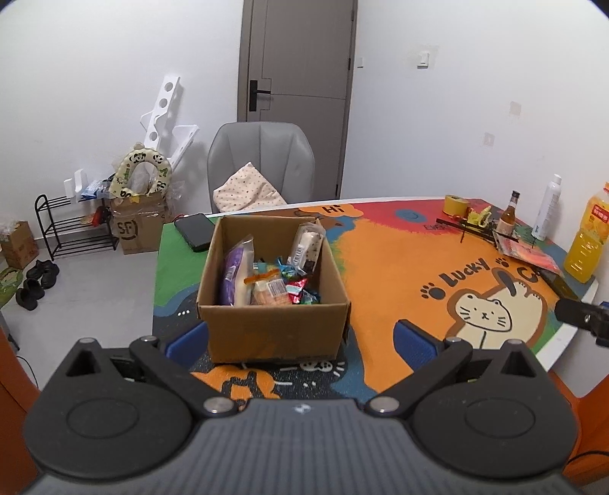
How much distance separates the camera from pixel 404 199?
868mm

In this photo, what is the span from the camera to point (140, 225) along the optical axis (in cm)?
166.3

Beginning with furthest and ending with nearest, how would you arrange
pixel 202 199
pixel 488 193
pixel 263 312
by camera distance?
pixel 202 199, pixel 488 193, pixel 263 312

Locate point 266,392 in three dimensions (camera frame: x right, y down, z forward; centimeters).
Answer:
(-3.9, 15.4, 29.0)

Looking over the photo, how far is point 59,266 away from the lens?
61.16 inches

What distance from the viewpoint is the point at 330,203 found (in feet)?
2.560

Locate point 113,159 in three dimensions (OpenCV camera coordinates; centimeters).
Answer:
(-135.9, -68.8, 163.7)

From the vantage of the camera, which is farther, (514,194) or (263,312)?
(514,194)

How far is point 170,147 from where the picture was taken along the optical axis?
5.661 ft

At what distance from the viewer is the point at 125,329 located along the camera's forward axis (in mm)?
1214

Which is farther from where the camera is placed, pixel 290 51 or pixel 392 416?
pixel 290 51

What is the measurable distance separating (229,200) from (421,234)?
2.557ft

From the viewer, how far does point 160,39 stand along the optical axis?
4.344 ft

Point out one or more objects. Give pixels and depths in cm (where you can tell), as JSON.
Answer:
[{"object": "clear-wrapped bar", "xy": [306, 248]}, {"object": "cardboard box", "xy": [272, 331], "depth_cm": 28.4}, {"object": "purple packet", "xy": [232, 276], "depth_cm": 35.4}, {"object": "colourful table mat", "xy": [385, 267], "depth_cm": 52.5}, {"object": "dark phone", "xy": [195, 232], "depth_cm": 57.0}]

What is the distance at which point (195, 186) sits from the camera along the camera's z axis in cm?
200.1

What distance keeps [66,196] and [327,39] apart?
227.5 cm

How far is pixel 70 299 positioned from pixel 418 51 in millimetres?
2539

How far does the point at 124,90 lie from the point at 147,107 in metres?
0.230
